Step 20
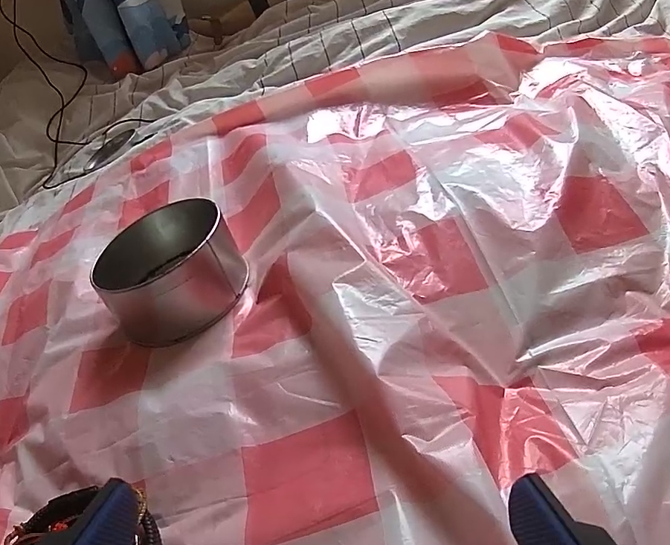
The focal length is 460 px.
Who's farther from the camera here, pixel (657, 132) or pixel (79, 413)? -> pixel (657, 132)
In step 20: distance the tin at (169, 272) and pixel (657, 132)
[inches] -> 14.1 inches
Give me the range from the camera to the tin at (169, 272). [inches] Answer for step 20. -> 9.8 inches
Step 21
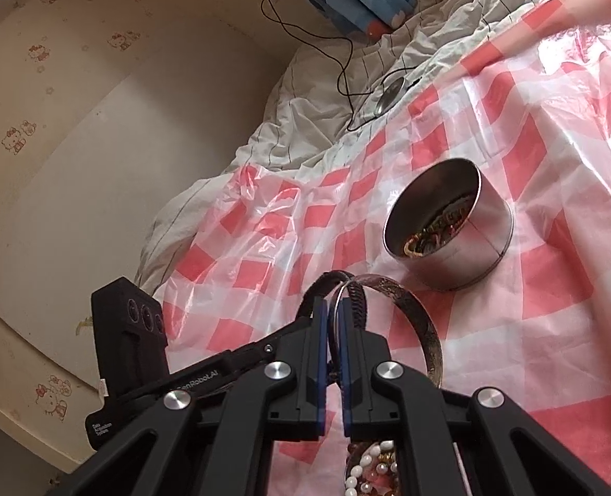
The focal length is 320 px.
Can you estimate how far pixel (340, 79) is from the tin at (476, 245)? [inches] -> 29.0 inches
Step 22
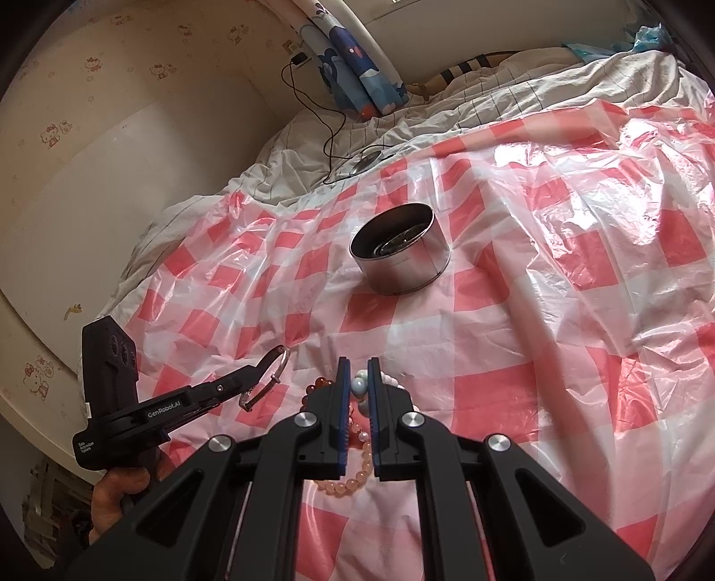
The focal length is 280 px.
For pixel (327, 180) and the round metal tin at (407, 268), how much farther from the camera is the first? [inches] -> 19.6 inches
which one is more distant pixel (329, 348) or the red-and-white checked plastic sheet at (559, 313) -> pixel (329, 348)
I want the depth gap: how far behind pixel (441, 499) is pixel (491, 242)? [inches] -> 6.5 inches
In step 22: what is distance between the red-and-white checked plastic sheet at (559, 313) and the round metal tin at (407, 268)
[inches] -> 5.7 inches
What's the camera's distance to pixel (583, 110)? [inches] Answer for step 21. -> 6.2 inches
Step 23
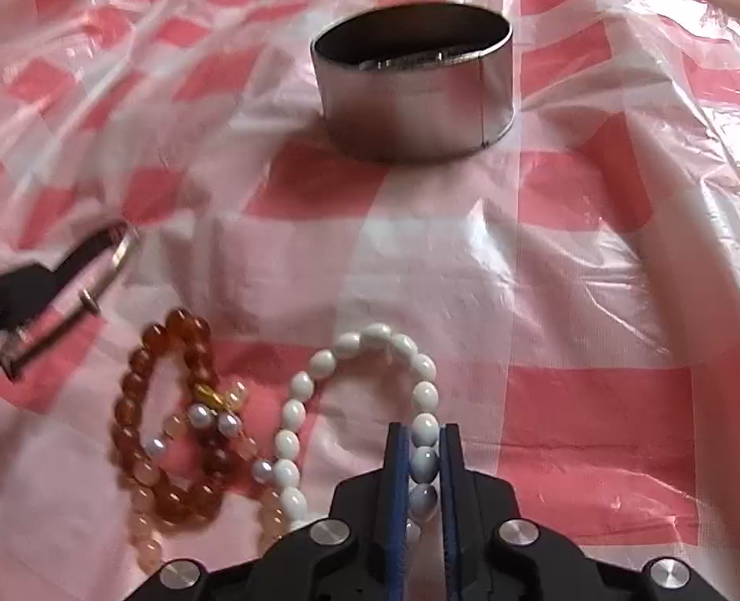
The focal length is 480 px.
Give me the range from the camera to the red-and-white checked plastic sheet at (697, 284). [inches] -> 4.7 inches
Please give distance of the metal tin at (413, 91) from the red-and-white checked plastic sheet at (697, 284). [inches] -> 5.2 inches
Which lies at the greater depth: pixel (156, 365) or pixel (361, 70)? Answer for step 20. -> pixel (361, 70)
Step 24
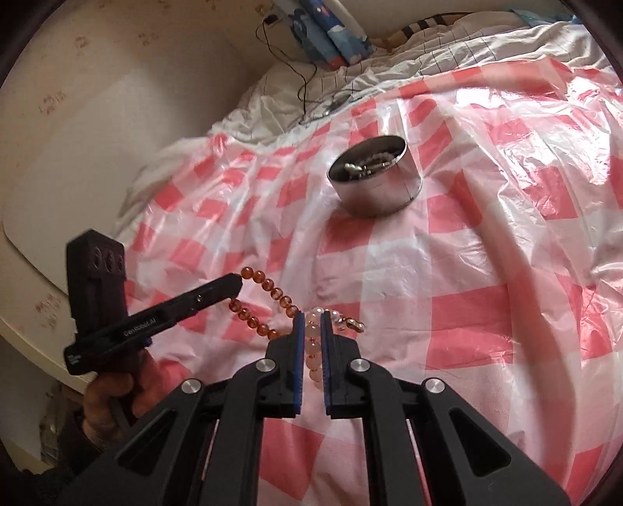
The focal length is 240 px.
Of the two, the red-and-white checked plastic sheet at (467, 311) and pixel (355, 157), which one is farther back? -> pixel (355, 157)
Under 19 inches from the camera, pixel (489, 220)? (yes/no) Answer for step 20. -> yes
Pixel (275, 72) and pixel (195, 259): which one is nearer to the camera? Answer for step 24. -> pixel (195, 259)
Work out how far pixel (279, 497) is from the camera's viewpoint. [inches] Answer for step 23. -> 5.1 inches
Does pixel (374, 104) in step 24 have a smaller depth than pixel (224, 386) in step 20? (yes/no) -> no
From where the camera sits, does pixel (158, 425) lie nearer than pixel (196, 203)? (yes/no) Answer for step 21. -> yes
